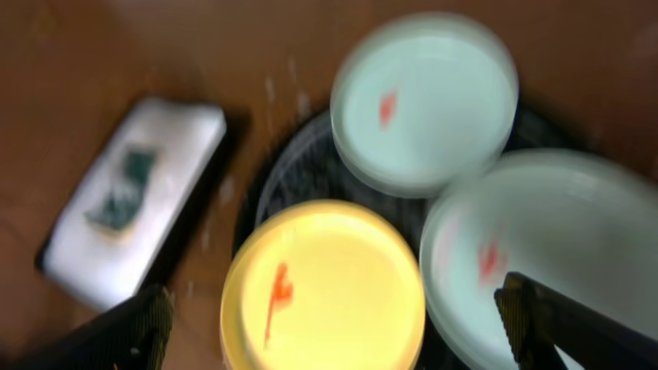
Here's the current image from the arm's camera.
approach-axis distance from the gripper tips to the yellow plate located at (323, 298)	17.5 cm
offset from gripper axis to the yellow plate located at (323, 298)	left: 0.4 cm, down: 16.3 cm
